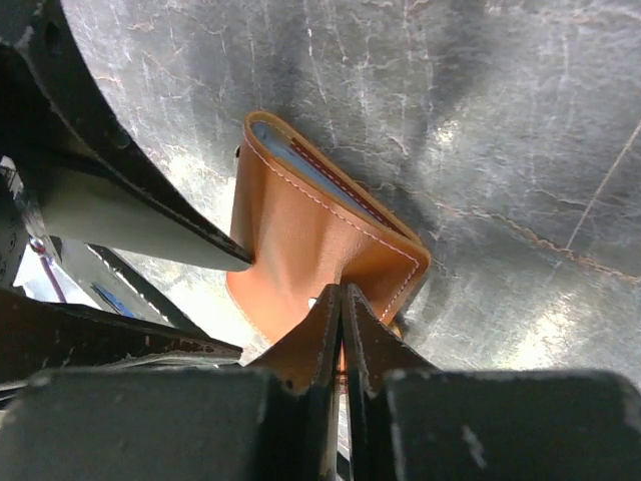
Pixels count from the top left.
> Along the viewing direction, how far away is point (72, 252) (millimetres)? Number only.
455
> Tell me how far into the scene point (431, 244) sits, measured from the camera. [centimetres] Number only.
13.3
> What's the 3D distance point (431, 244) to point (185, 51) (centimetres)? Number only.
11.7
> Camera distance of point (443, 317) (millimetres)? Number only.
145
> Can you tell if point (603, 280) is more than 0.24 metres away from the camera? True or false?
False.
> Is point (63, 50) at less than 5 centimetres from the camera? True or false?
False.
